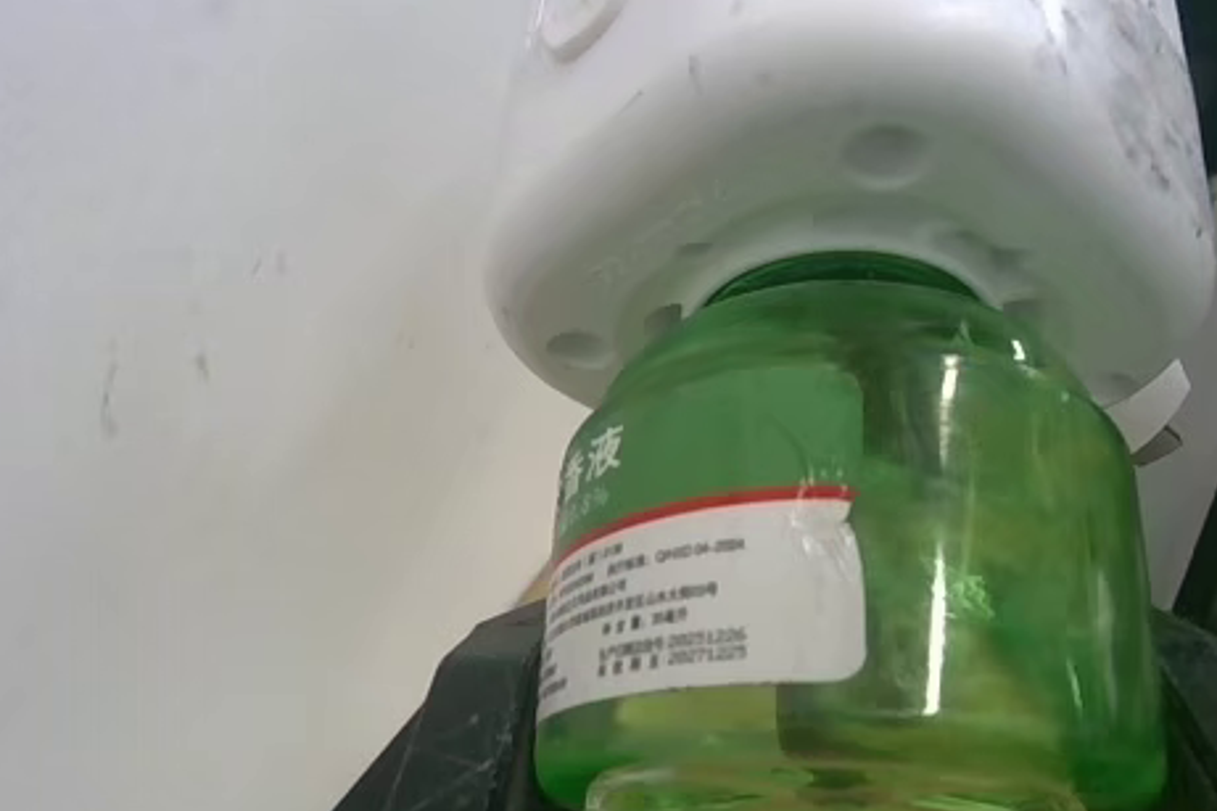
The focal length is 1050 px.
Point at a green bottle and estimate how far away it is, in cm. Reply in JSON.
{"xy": [848, 611], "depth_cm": 6.0}
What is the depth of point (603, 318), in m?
0.085
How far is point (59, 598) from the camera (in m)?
0.211
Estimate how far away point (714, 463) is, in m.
0.065
